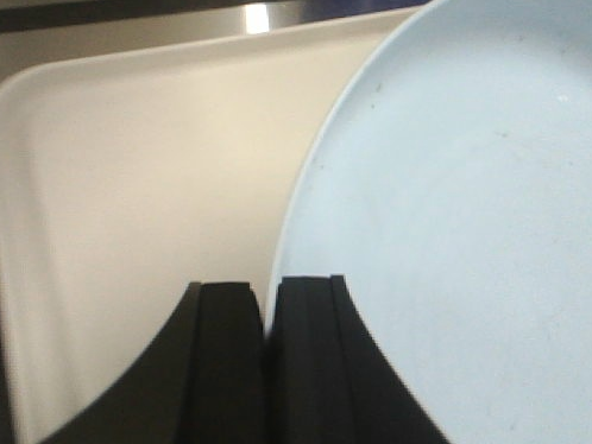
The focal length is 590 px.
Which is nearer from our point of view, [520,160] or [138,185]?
[520,160]

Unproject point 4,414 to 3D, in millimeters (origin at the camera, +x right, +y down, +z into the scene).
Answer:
(-98, 65, 199)

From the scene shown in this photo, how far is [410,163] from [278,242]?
5.4cm

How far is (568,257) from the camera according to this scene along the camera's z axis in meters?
0.18

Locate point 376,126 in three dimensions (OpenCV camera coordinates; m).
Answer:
(0.021, -0.025, 0.155)

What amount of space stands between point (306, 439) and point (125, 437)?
2.2 cm

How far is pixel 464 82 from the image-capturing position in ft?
0.55

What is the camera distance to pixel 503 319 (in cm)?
17.1

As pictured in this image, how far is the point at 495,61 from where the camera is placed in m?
0.17

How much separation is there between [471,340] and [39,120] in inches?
7.52

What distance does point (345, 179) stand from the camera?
15.1 cm

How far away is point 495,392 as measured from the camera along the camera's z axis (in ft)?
0.55

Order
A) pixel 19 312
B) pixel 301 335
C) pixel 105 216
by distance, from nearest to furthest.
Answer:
1. pixel 301 335
2. pixel 19 312
3. pixel 105 216

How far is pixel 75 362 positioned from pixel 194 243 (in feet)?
0.20

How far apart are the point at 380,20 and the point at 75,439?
28.4 centimetres

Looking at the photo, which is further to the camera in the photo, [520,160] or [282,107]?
[282,107]

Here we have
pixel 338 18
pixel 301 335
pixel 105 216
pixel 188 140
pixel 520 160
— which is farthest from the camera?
pixel 338 18

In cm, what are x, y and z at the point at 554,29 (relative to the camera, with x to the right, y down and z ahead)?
(7.6, -5.7, 17.4)

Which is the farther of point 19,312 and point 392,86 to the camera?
point 19,312

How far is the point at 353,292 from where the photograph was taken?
15.0 centimetres

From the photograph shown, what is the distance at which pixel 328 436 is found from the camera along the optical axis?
75mm

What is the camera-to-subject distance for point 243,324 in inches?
3.91

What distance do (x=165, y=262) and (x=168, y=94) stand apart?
83 mm
